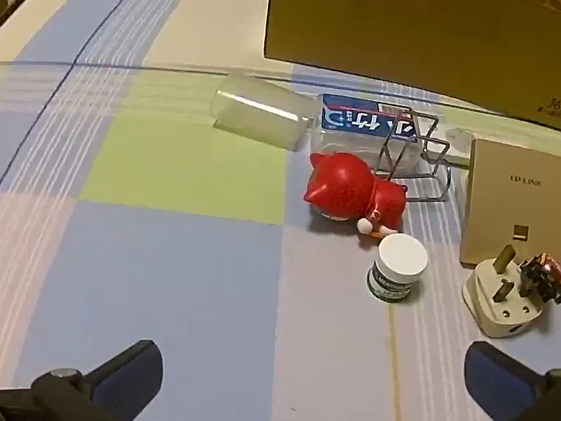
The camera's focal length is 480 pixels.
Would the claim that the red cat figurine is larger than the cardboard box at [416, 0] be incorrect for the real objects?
Yes.
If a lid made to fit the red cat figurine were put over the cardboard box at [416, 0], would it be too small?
Yes.
